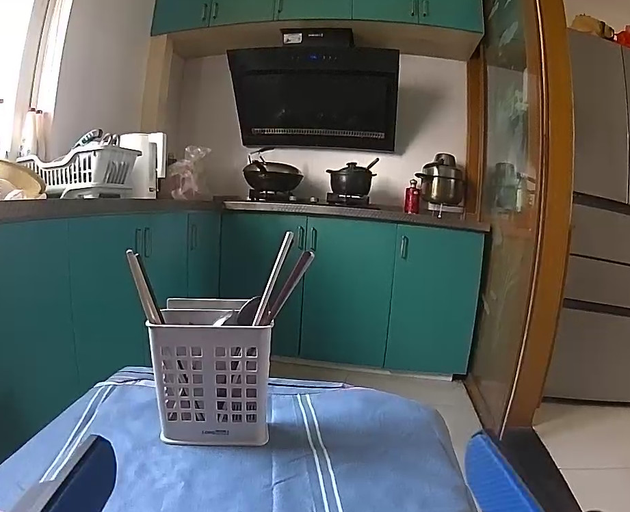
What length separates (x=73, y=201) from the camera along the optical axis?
0.947 meters

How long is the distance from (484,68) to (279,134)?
48.90 inches

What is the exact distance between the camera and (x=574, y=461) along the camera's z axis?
4.069 feet

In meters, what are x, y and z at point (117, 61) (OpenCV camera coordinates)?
(-0.980, -1.043, 1.844)

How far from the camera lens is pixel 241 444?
47.8 centimetres

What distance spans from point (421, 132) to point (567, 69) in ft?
3.716

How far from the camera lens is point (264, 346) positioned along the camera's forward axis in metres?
0.466

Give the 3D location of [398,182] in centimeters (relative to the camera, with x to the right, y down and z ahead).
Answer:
(48.7, -44.0, 242.7)

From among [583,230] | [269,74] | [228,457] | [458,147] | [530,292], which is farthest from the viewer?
[458,147]

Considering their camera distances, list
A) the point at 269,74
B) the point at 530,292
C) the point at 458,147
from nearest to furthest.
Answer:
the point at 530,292
the point at 269,74
the point at 458,147

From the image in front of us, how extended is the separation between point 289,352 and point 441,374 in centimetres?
78.2

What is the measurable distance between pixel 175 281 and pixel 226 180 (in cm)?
109.3

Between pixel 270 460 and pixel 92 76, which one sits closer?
pixel 270 460

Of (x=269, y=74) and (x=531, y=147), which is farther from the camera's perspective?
(x=269, y=74)

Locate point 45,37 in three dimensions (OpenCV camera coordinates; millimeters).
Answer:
(-1149, -1025, 1406)

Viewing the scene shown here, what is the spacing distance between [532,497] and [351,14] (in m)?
2.287

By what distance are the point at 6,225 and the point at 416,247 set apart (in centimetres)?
165.2

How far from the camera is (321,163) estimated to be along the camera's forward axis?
2.434m

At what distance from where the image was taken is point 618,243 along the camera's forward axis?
64.13 inches

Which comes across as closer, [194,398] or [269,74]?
[194,398]

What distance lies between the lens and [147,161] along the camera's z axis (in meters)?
1.451

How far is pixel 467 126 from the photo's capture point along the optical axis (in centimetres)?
234.0

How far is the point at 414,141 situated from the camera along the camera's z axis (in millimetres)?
2399
